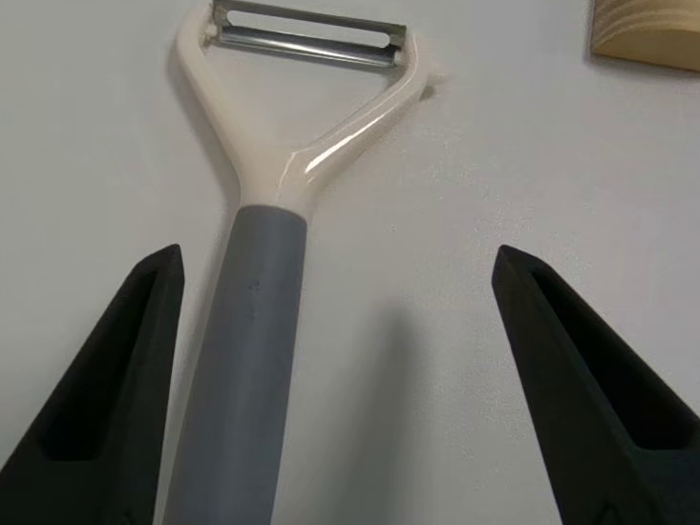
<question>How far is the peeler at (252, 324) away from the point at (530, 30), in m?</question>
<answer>Looks like 0.116 meters.</answer>
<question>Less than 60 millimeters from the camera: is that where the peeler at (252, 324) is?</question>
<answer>No.</answer>
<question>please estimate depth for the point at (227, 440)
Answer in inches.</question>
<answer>About 5.1 inches from the camera.</answer>
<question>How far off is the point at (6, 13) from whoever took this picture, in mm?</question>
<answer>It's about 170 millimeters away.</answer>
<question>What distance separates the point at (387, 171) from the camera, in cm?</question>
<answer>I'd estimate 16.9 centimeters.</answer>
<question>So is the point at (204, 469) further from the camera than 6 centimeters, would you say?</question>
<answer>Yes.</answer>
